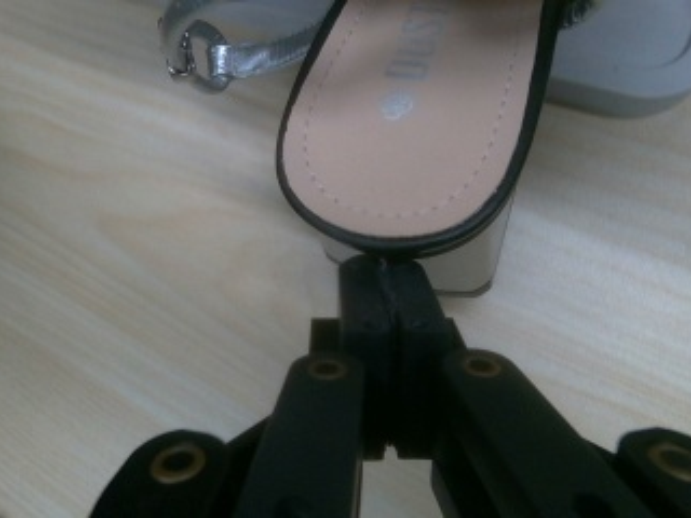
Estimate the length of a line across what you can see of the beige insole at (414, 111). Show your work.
Physical size ≈ 4.2 cm
Endpoints: (301, 92), (519, 129)
Apparent size = √((519 - 301)² + (129 - 92)²) = 221 px
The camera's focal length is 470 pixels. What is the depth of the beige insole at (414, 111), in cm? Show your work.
Distance = focal length × physical size / apparent size = 470 × 4.2 / 221 = 8.9 cm
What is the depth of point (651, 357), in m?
0.138
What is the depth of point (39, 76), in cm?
19.8
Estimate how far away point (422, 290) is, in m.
0.084
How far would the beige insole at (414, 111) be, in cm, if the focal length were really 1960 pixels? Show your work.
Distance = focal length × physical size / apparent size = 1960 × 4.2 / 221 = 37.2 cm
